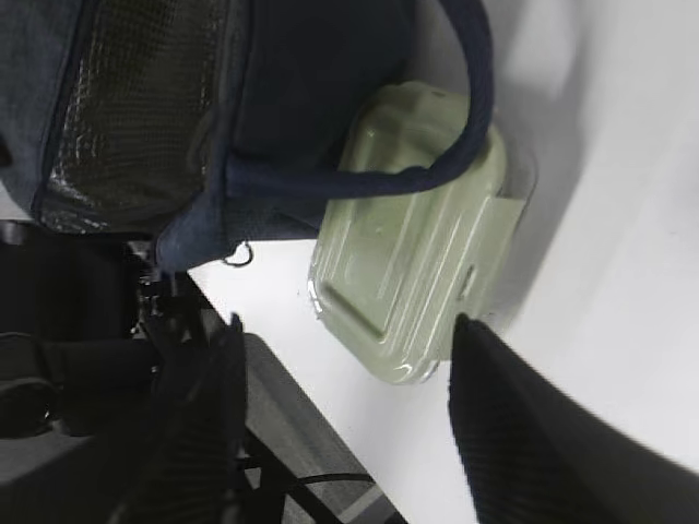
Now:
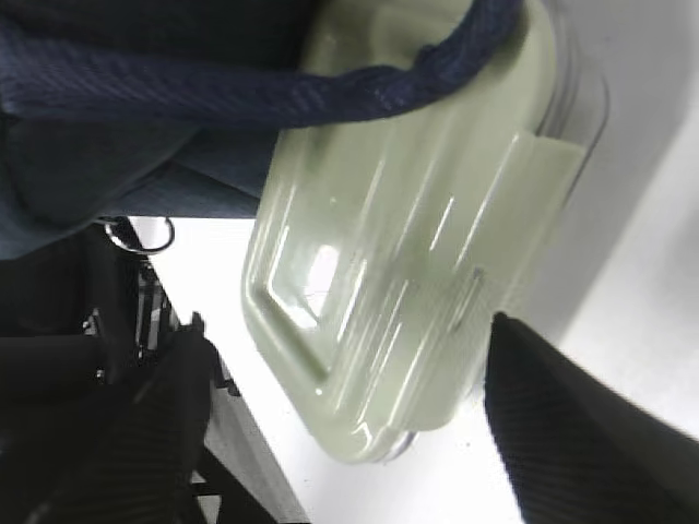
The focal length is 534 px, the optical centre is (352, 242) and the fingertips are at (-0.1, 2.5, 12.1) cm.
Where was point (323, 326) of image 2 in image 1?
[377, 305]
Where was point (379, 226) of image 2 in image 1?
[412, 244]
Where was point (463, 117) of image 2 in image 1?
[458, 187]
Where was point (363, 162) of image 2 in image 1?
[398, 208]
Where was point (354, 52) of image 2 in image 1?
[387, 143]
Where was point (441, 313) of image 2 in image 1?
[452, 292]
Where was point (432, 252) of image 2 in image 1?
[445, 258]
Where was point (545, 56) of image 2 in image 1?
[500, 159]
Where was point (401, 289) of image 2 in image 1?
[427, 281]
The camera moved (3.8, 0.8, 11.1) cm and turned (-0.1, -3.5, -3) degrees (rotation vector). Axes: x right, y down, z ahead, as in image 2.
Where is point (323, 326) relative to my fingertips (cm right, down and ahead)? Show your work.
Match in image 1: (377, 305)
Lens distortion: small
Corrected for the turn = (377, 305) rotated by (0.1, 3.5, 3) degrees = (406, 306)
Parallax in x = 406 - 323 = 83 px
Pixels from centre = 406 - 352 = 54 px
Depth = (focal length * move right - pixels from centre * move ahead) / parallax = (534 * 3.8 - 54 * 11.1) / 83 = (2029.2 - 599.4) / 83 = 1429.8 / 83 = 17.2 cm
Right of the camera = (x - centre x) * depth / focal length = (323 - 352) * 17.2 / 534 = -0.9 cm
Down from the camera = (y - centre y) * depth / focal length = (326 - 242) * 17.2 / 534 = 2.7 cm
From the fingertips = (right, down, depth) - fingertips = (-0.9, 2.7, 17.2) - (-0.1, 2.5, 12.1) = (-0.8, 0.2, 5.1) cm
If I closed now, would that point be between the fingertips? no
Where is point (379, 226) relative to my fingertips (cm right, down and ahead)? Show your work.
Match in image 1: (412, 244)
Lens distortion: small
Corrected for the turn = (412, 244) rotated by (0.1, 3.5, 3) degrees = (445, 247)
Parallax in x = 445 - 379 = 66 px
Pixels from centre = 445 - 352 = 93 px
Depth = (focal length * move right - pixels from centre * move ahead) / parallax = (534 * 3.8 - 93 * 11.1) / 66 = (2029.2 - 1032.3) / 66 = 996.9 / 66 = 15.1 cm
Right of the camera = (x - centre x) * depth / focal length = (379 - 352) * 15.1 / 534 = 0.8 cm
Down from the camera = (y - centre y) * depth / focal length = (226 - 242) * 15.1 / 534 = -0.5 cm
From the fingertips = (right, down, depth) - fingertips = (0.8, -0.5, 15.1) - (-0.1, 2.5, 12.1) = (0.9, -3.0, 3.0) cm
If I closed now, would that point be between the fingertips? no
